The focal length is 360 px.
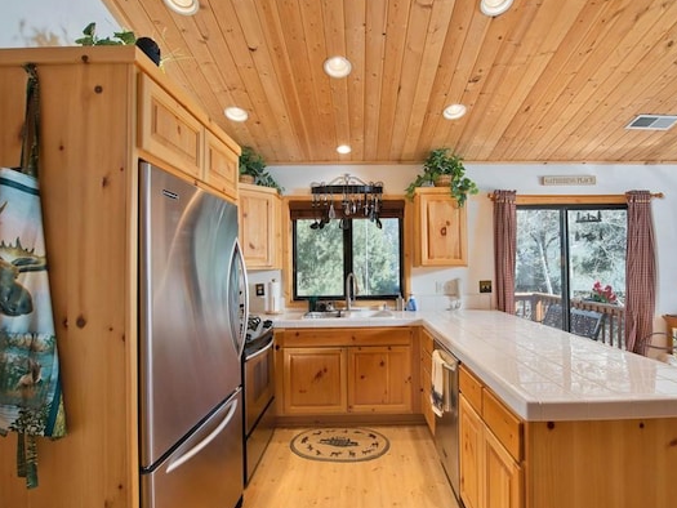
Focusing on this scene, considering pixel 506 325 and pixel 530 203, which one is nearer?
pixel 506 325

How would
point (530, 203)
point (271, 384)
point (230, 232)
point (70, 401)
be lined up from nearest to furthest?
point (70, 401), point (230, 232), point (271, 384), point (530, 203)

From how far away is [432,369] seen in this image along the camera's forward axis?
243cm

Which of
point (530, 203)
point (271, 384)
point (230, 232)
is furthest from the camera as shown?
point (530, 203)

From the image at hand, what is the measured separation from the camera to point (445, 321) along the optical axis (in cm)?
279

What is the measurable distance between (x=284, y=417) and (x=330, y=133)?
8.33ft

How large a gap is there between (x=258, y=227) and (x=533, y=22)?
101 inches

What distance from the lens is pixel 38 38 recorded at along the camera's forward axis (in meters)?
1.61

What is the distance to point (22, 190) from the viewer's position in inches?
44.0

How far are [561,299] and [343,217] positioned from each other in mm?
2498

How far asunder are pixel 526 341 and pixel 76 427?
6.83 ft

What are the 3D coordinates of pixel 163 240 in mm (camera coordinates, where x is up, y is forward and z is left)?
(48, 1337, 626)

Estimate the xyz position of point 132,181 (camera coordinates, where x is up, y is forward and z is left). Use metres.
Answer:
(0.24, 1.22, 0.67)

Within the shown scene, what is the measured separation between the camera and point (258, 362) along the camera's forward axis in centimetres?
257

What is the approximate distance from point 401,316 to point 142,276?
95.6 inches

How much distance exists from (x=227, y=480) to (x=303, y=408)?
1.26m

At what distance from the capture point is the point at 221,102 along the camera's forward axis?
2.83 meters

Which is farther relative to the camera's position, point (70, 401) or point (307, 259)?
point (307, 259)

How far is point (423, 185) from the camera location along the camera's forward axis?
3.52 m

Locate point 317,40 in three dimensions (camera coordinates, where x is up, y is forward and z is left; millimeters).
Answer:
(1319, 2235, 119)

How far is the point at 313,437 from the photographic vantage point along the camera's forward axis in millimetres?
2974

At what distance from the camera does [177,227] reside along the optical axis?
1.43 m

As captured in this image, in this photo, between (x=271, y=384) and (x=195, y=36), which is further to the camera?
(x=271, y=384)
